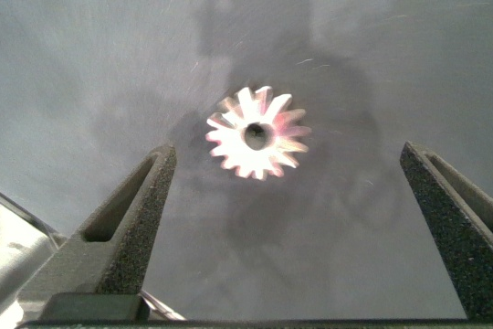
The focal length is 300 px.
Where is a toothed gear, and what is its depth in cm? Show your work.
Pixel: (256, 132)
Edges: (258, 90), (258, 178)
Apparent size = 178 - 90 = 88 px
Actual size ≈ 4.6 cm
Depth = focal length × actual size / apparent size = 300 × 4.6 / 88 = 15.7 cm
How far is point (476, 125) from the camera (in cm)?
17.4
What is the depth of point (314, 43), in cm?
15.7
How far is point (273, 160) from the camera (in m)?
0.154
